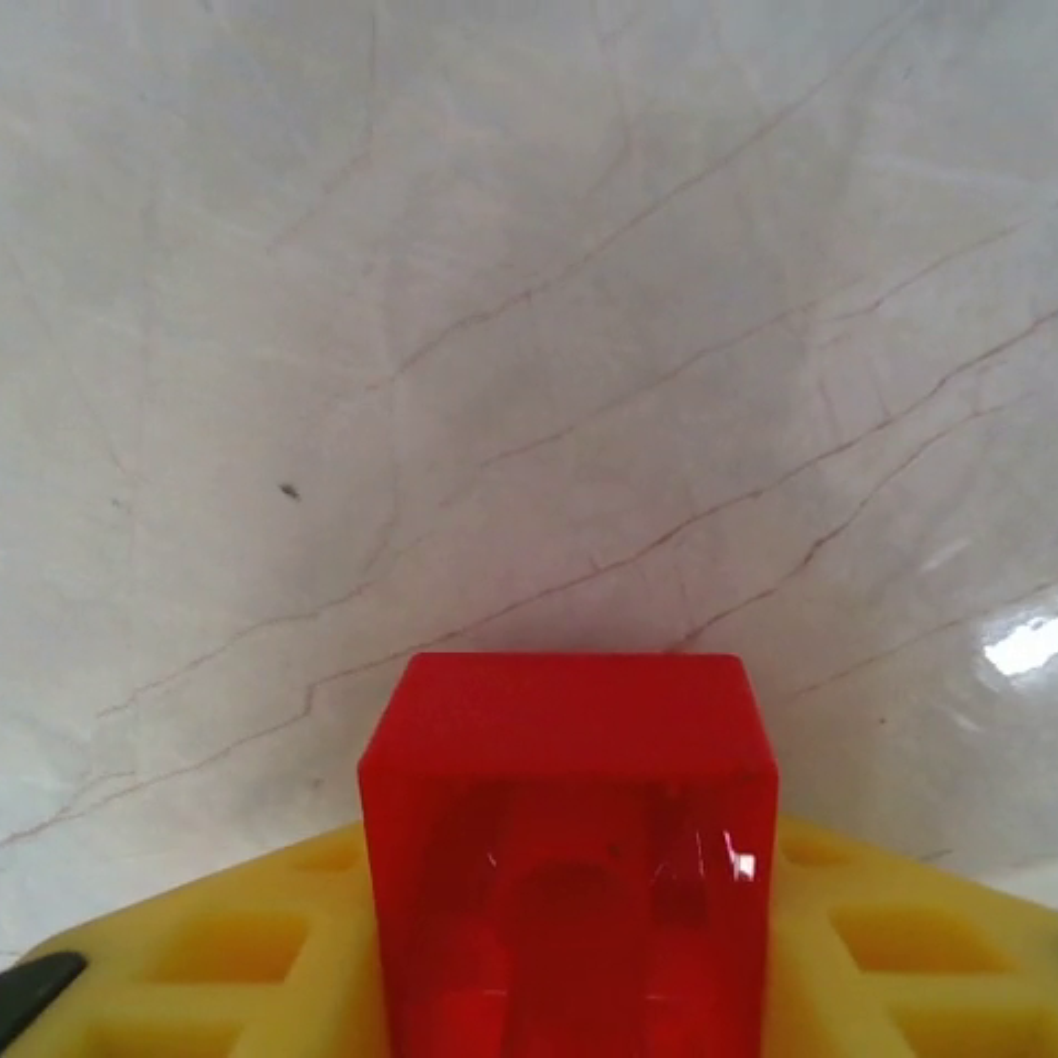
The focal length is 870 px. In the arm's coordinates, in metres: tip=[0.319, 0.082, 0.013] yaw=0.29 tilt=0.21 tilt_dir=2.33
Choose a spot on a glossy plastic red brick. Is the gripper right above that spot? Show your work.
Glossy plastic red brick: pixel (567, 816)
Where the gripper would land: (569, 858)
Error right in the picture ~ 0.001 m
Error up in the picture ~ 0.018 m
Picture right, in the arm's axes = (cos(yaw), sin(yaw)) = (cos(0.29), sin(0.29)) = (0.958, 0.286)
Picture up, in the arm's axes = (-sin(yaw), cos(yaw)) = (-0.286, 0.958)
Move = error right * picture right + error up * picture up = 0.001 * (0.958, 0.286) + 0.018 * (-0.286, 0.958) = (-0.004, 0.018) m
Goal = tip + move = (0.319, 0.082) + (-0.004, 0.018) = (0.315, 0.100) m
Length of the move = sqrt((-0.004)**2 + 0.018**2) = 0.018 m
Lined up (within 0.02 m)? 0.018 < 0.02, so yes
